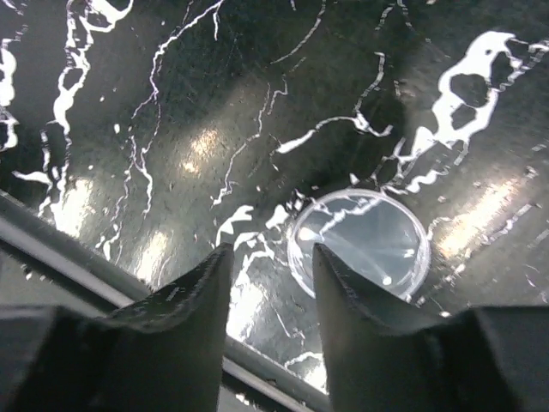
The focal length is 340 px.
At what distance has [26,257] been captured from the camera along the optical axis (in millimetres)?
221

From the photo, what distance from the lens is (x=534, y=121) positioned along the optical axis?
0.131m

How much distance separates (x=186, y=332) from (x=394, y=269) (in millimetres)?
124

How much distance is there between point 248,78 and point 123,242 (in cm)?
12.1

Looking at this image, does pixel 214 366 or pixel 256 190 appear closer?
pixel 214 366

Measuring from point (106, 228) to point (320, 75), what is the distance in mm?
148

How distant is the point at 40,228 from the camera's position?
21.0 centimetres

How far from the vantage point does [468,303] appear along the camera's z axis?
167 mm

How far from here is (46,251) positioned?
218 mm

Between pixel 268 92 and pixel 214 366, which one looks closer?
pixel 214 366

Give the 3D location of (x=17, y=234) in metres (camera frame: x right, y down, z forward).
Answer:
(-0.170, 0.016, 0.217)

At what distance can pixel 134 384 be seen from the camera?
0.053 metres

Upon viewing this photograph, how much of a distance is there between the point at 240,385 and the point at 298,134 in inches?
6.94

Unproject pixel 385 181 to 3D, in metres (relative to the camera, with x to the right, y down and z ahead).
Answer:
(0.049, -0.013, 0.152)

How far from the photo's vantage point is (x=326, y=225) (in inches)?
6.56

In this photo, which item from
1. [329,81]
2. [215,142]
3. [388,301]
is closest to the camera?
[388,301]

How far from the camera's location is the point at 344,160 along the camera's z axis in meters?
0.152
